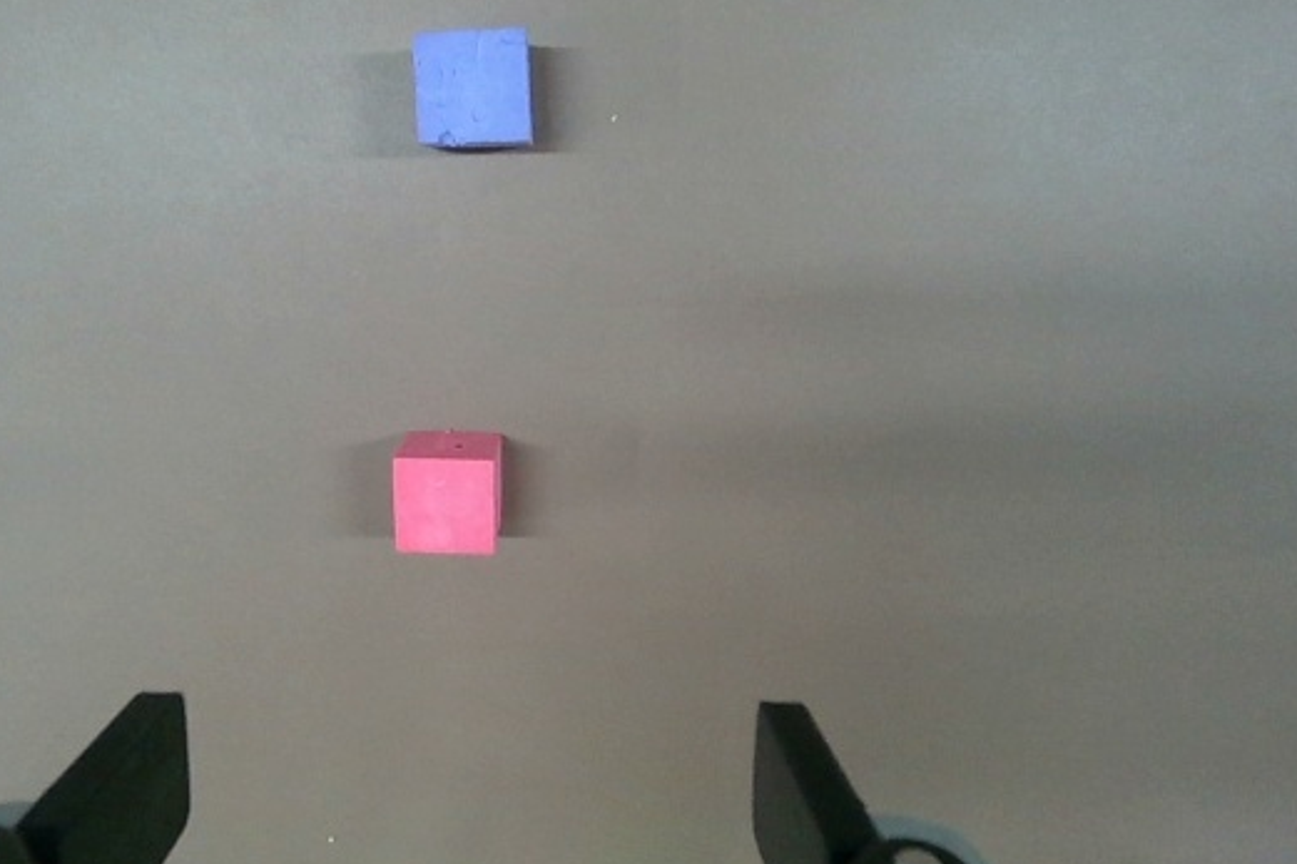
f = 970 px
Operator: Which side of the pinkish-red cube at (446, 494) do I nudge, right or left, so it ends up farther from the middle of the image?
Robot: Right
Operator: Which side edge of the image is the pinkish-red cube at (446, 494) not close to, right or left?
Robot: Right
